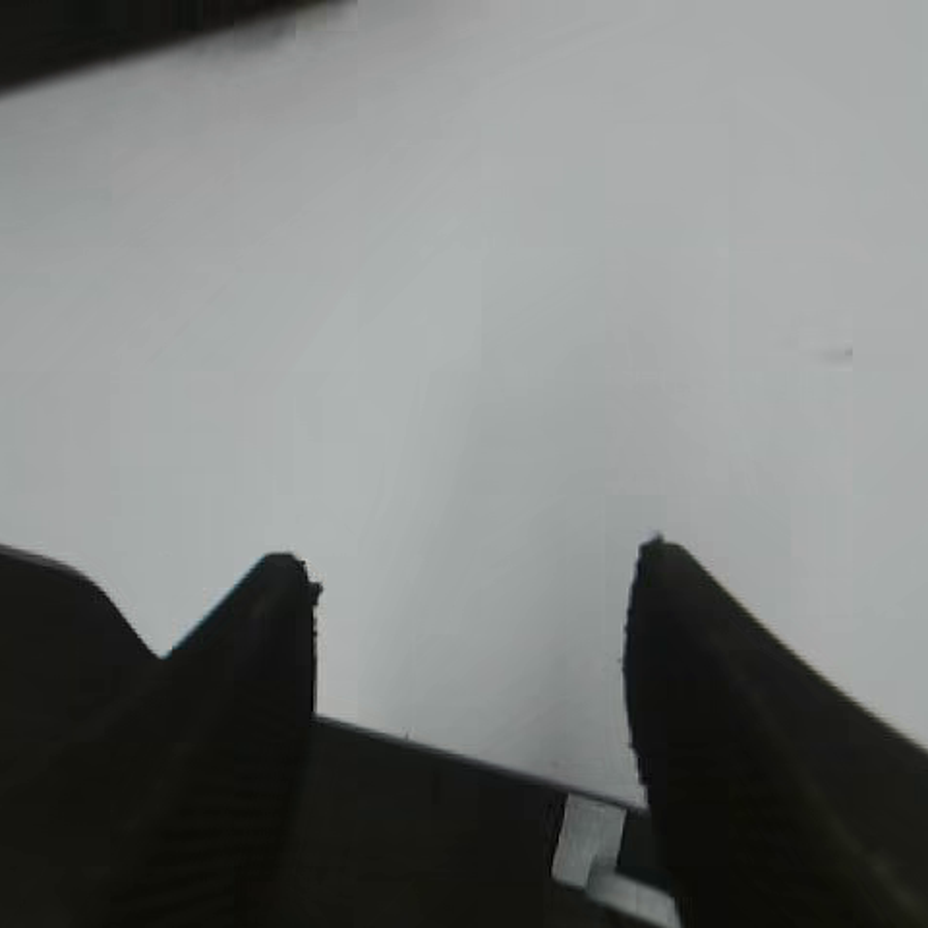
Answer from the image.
- fingertip-to-bag at (58,41) distance (cm): 34
